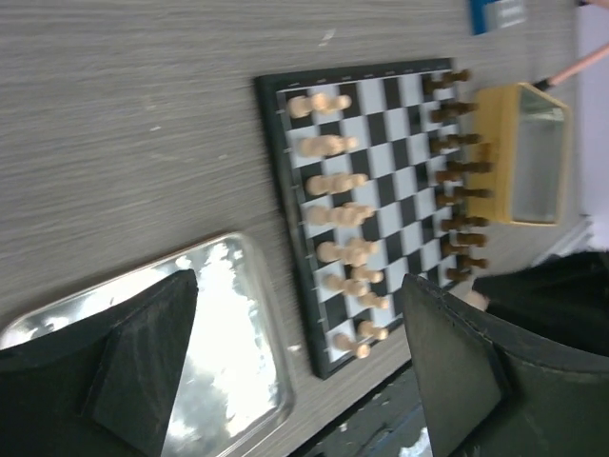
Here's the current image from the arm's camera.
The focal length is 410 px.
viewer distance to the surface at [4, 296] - 24.0 cm.
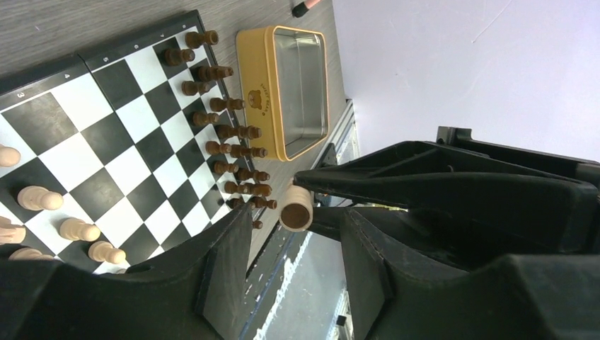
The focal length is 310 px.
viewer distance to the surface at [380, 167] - 17.4 cm.
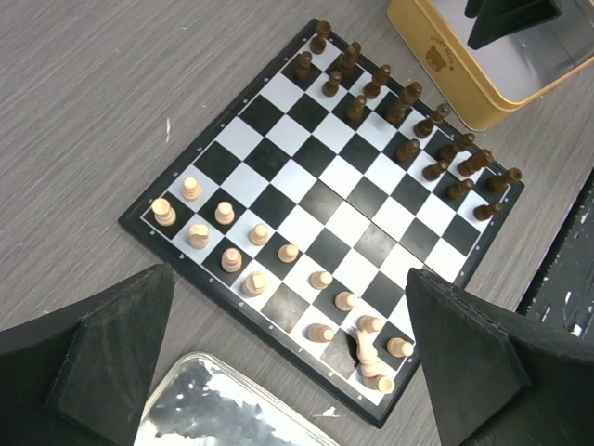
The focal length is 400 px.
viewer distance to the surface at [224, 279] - 33.8 cm.
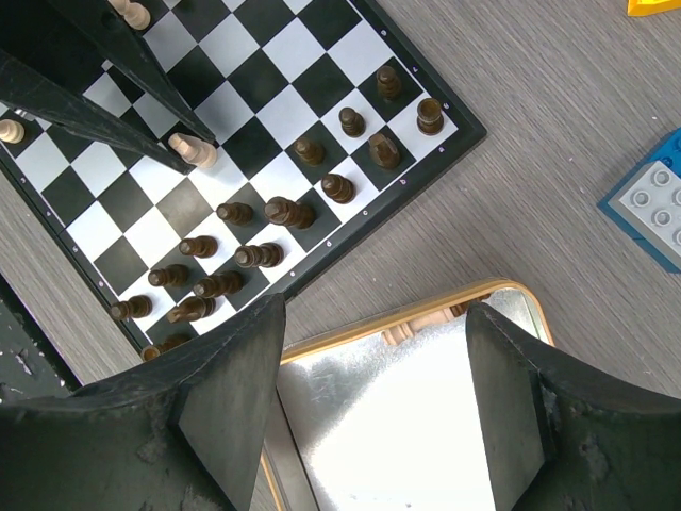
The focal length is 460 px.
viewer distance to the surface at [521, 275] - 29.7 cm.
